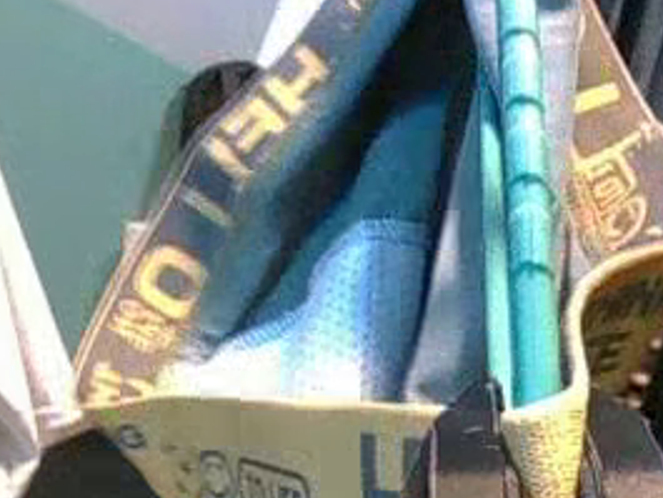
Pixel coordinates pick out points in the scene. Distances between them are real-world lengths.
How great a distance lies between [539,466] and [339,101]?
0.305 ft

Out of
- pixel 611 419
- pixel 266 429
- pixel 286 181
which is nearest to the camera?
pixel 611 419

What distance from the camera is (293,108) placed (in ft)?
0.56

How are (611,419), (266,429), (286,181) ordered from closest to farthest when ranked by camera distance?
1. (611,419)
2. (266,429)
3. (286,181)

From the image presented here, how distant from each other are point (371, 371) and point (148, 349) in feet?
0.22

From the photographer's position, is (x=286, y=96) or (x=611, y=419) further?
(x=286, y=96)

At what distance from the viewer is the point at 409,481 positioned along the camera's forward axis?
8.3 cm

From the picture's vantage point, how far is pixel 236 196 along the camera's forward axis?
19.2 centimetres

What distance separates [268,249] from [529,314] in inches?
4.20

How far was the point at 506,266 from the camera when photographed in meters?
0.10

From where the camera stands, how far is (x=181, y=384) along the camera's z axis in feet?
0.65

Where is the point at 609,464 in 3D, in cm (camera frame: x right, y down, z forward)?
(2.3, 1.8, 8.2)

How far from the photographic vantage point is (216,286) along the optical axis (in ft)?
0.65

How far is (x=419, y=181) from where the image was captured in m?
0.16

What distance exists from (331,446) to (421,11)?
0.237ft

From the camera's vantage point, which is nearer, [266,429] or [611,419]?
[611,419]

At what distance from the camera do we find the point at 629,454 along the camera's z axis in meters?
0.08

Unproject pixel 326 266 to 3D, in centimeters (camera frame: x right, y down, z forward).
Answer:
(-0.1, 0.3, 17.5)

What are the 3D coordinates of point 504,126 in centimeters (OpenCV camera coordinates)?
(1.8, -1.3, 10.6)

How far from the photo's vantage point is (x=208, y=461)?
150 mm

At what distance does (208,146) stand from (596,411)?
120mm
